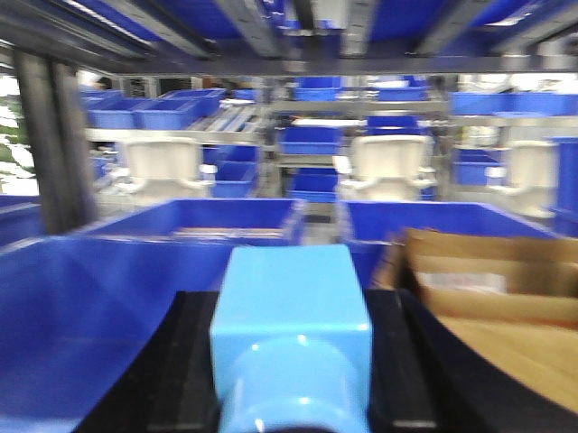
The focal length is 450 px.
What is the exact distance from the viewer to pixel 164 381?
0.08 metres

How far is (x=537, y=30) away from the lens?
70.4cm

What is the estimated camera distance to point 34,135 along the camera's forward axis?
821mm

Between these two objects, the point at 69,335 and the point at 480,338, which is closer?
the point at 480,338

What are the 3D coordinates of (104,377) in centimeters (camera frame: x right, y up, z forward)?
(-23.2, -22.3, 57.4)

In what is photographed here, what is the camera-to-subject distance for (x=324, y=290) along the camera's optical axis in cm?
9.4

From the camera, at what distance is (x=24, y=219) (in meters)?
0.95

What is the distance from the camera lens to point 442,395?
2.99 inches

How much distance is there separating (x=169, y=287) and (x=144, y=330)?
0.08 m

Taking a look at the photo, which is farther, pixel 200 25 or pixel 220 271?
pixel 200 25

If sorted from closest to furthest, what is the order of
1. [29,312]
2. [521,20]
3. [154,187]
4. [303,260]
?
[303,260] < [29,312] < [521,20] < [154,187]

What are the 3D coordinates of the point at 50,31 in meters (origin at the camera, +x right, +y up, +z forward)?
(-0.376, 0.272, 0.718)

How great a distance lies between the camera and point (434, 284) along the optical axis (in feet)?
1.82

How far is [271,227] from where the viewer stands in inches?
42.71

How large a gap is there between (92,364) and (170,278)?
14.7cm

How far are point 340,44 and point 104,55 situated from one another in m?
0.46

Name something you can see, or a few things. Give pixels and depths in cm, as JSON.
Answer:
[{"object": "light blue block", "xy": [289, 301], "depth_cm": 8.9}]

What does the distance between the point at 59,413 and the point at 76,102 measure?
0.57 meters
